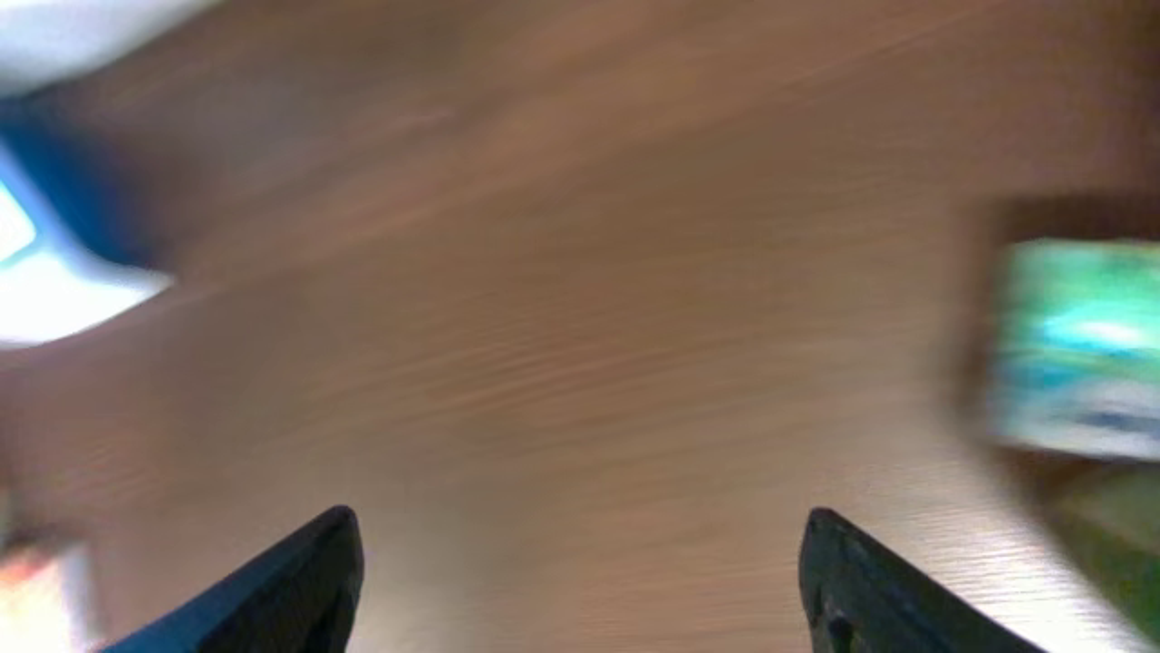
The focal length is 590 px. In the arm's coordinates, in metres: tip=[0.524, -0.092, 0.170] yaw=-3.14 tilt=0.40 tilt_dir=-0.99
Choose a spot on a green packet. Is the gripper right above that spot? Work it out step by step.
Green packet: pixel (1077, 365)
Going straight down, the gripper lands at: (665, 364)
Error right in the image ≈ 0.147 m
Error up in the image ≈ 0.011 m
Image right, in the arm's axes = (cos(yaw), sin(yaw)) = (cos(-3.14), sin(-3.14)) = (-1.000, -0.002)
Image up, in the arm's axes = (-sin(yaw), cos(yaw)) = (0.002, -1.000)
Move = error right × image right + error up × image up = 0.147 × (-1.000, -0.002) + 0.011 × (0.002, -1.000) = (-0.147, -0.011) m
New position = tip + move = (0.524, -0.092) + (-0.147, -0.011) = (0.377, -0.103) m
Length of the move = √((-0.147)² + (-0.011)²) = 0.147 m
Lined up (within 0.02 m)? 0.147 ≥ 0.02, so no
